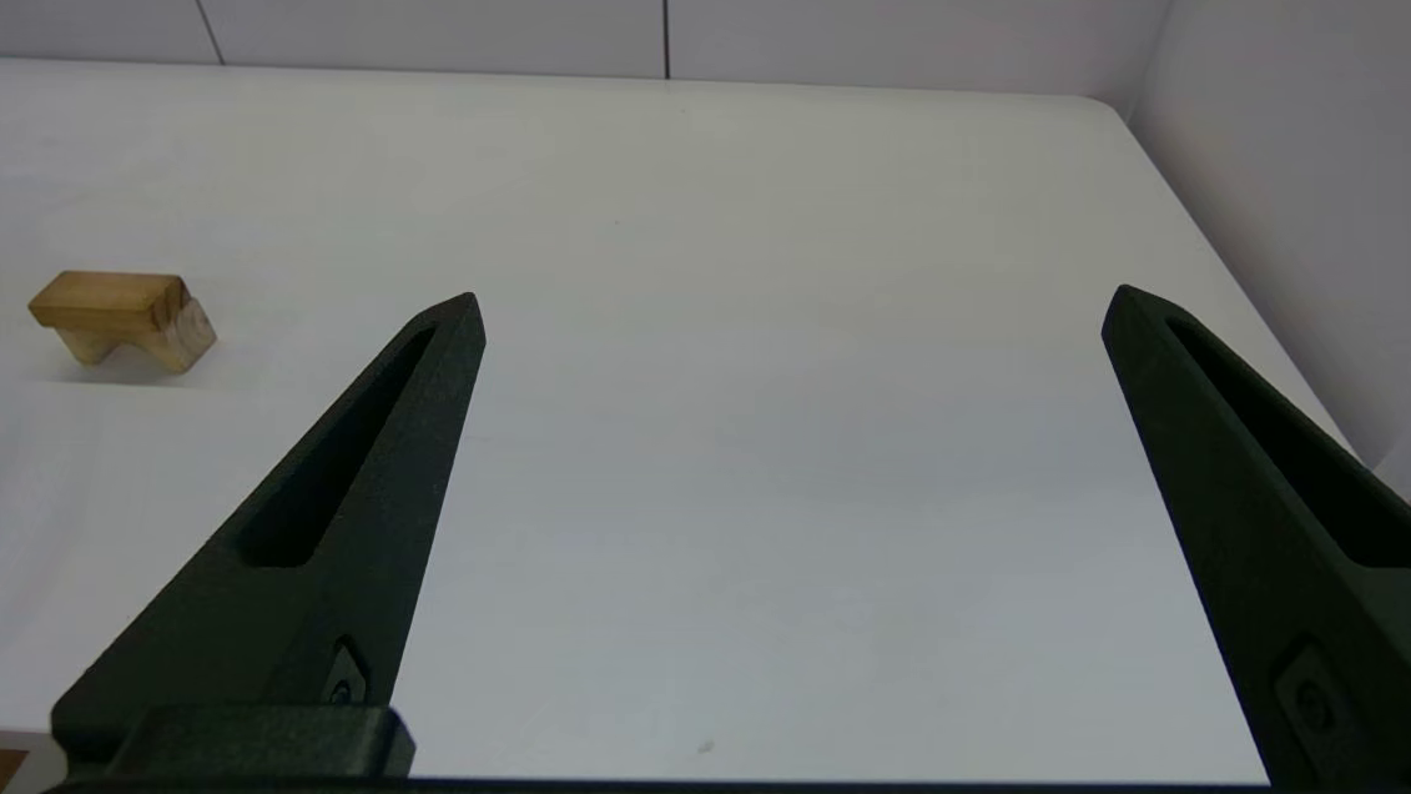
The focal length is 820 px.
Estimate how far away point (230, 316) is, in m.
0.442
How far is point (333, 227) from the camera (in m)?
0.509
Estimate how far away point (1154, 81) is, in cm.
61.4
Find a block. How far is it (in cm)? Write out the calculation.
Pixel: (107, 308)
Edge pixels: (29, 310), (211, 327)
Span in pixels = sqrt((211 - 29)**2 + (327 - 310)**2) = 183 px
True span ~ 8.4 cm
Distance from the camera = focal length * true span / span in pixels = 820 * 8.4 / 183 = 37.6 cm
